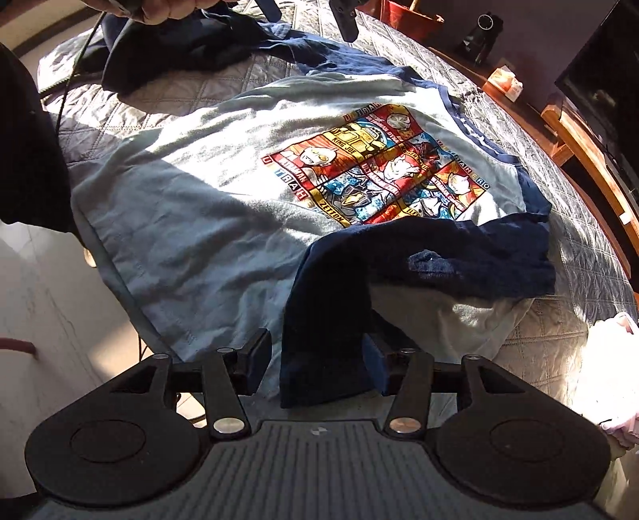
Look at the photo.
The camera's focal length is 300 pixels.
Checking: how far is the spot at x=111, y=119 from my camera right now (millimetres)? 245 mm
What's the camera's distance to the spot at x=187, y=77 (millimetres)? 295 mm
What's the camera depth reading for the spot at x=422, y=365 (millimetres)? 82 mm
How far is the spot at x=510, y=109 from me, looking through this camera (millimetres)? 780 mm
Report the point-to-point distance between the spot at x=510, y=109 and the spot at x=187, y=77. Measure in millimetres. 1020 mm
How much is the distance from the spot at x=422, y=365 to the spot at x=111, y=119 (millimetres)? 369 mm
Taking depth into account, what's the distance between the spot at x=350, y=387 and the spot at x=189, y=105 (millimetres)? 322 mm
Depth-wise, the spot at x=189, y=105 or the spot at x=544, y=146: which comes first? the spot at x=189, y=105
